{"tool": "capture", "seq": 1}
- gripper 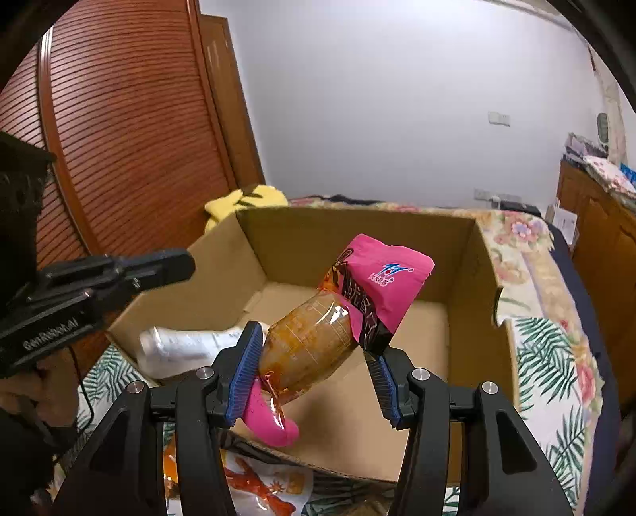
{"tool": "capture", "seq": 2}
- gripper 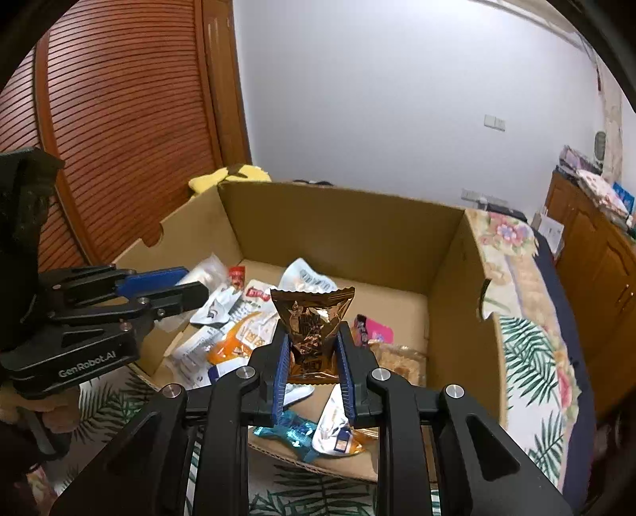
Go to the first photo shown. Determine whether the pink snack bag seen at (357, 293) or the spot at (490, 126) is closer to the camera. The pink snack bag seen at (357, 293).
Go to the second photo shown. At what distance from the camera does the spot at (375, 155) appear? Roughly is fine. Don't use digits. One hundred sixty-seven centimetres.
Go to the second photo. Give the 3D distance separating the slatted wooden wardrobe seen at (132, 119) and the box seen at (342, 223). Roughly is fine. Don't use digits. Eighty-one centimetres.
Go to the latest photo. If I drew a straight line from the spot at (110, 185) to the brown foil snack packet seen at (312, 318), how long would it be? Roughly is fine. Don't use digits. Eighty-two centimetres.
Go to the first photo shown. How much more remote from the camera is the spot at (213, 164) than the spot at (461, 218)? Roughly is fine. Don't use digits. Seventy-four centimetres.
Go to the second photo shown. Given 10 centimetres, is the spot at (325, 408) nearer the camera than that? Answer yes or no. No.
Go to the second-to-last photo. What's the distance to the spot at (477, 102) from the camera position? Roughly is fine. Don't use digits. One hundred ten centimetres.
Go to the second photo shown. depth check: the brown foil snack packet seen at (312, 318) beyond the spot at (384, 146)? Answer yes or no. No.
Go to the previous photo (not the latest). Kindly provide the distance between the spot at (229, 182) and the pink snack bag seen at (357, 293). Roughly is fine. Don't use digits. One hundred ten centimetres.
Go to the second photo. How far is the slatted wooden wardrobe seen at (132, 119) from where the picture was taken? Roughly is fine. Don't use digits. Fifty-four centimetres.
